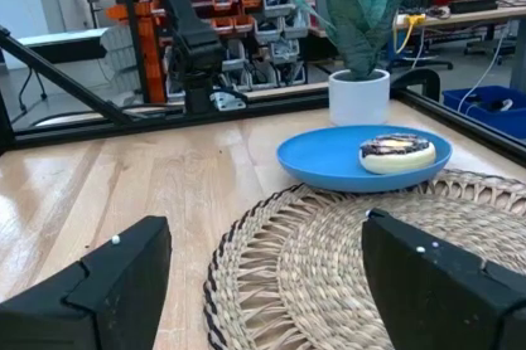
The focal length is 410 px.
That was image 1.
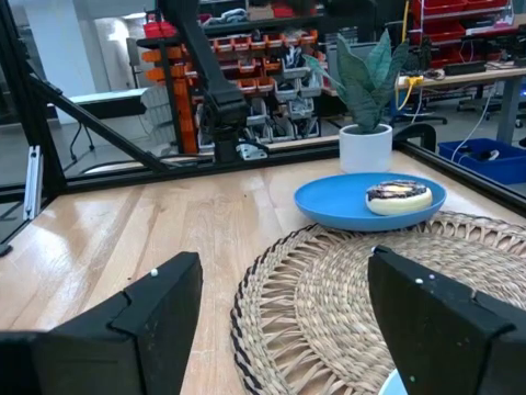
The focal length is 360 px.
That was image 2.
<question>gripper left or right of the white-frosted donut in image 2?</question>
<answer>left</answer>
